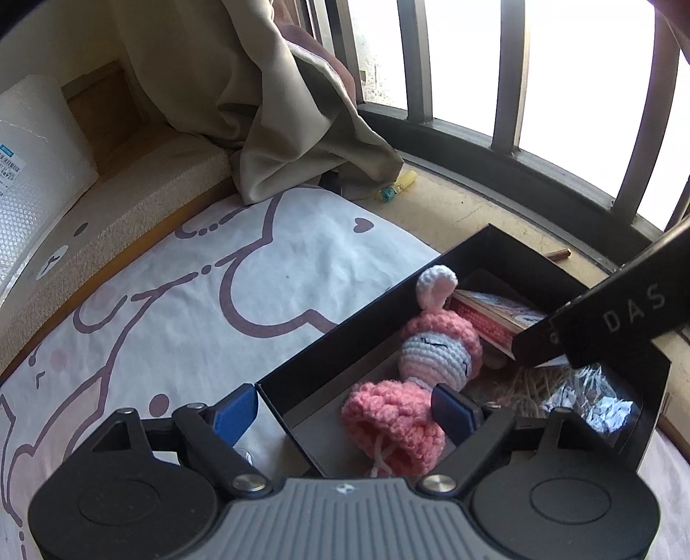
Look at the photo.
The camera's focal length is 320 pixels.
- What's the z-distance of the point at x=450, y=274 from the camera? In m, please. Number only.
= 0.177
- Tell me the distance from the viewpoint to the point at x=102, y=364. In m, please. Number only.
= 0.257
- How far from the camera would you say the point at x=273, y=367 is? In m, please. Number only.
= 0.234
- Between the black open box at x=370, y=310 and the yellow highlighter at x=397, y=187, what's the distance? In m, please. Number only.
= 0.313
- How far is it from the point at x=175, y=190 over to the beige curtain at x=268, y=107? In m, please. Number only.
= 0.150
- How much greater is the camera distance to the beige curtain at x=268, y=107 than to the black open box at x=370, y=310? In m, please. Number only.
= 0.121
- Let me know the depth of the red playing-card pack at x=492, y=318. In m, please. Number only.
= 0.182
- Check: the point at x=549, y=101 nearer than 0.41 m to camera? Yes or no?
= Yes
